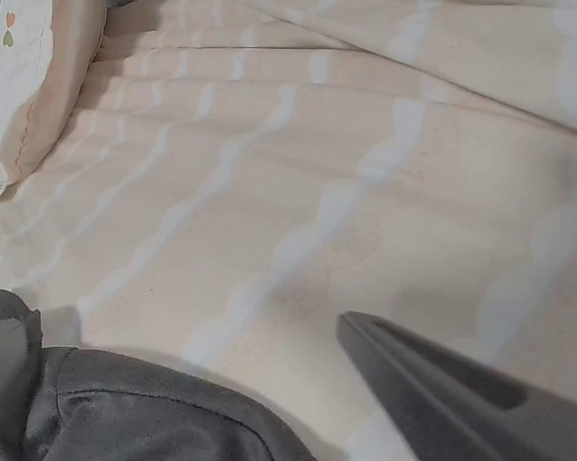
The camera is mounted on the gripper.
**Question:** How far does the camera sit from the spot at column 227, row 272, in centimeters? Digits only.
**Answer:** 17.9

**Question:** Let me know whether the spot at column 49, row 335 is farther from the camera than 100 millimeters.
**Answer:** yes

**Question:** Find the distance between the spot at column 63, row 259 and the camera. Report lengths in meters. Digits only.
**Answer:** 0.245

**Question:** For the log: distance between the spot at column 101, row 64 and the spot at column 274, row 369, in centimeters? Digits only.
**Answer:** 45.9

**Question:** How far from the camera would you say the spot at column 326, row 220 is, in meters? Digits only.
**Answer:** 0.167

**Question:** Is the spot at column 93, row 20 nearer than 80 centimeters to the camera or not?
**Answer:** yes

